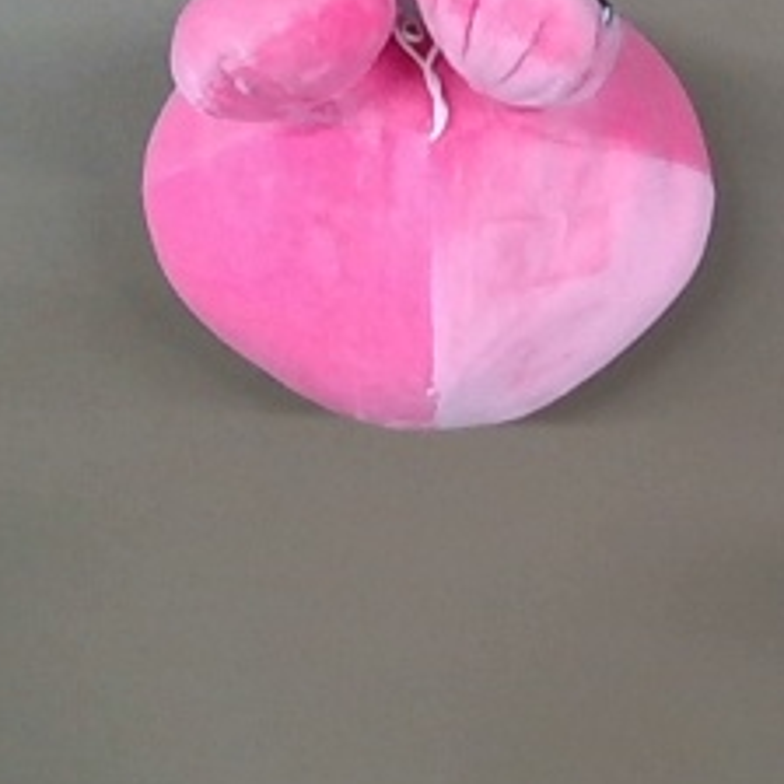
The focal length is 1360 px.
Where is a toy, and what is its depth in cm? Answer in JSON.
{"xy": [428, 169], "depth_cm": 36.7}
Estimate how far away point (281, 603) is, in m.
0.555
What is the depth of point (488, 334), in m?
0.399
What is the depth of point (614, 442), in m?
0.540
